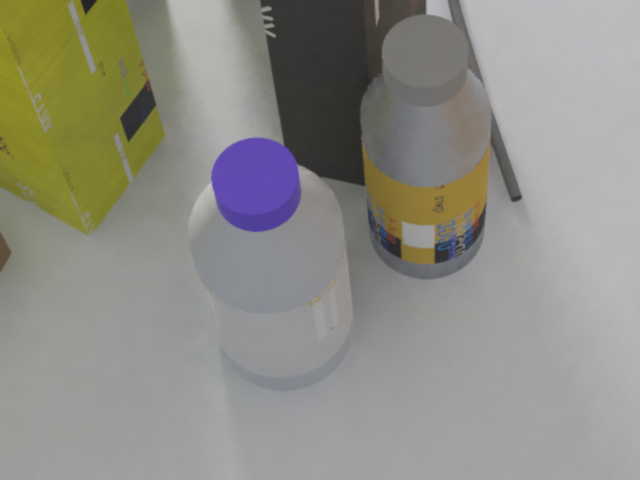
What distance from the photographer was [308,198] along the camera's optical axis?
590 millimetres

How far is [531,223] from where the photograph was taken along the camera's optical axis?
0.703 metres

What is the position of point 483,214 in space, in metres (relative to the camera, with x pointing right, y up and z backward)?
(0.066, 0.010, -0.676)

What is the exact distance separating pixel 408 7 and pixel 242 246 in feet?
0.526

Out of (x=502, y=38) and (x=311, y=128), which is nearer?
(x=311, y=128)

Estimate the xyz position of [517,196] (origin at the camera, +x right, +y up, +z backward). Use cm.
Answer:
(8.4, 1.8, -70.8)

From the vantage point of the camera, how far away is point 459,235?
0.665 metres

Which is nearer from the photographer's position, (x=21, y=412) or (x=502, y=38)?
(x=21, y=412)

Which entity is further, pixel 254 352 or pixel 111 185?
pixel 111 185

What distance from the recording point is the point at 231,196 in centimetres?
56.8

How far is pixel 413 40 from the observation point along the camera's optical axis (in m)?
0.584

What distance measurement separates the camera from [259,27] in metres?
0.754

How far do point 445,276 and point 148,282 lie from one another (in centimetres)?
12.4

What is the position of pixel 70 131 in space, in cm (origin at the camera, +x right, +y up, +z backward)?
(-9.7, 4.2, -64.9)

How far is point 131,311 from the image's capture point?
2.285 ft

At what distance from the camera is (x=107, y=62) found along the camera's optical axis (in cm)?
64.9

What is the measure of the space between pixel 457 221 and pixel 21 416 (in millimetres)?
193

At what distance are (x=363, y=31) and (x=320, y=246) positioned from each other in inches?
3.15

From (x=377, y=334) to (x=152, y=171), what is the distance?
124 millimetres

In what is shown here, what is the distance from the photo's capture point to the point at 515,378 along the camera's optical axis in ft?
2.208

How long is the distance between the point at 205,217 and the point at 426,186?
8.5cm
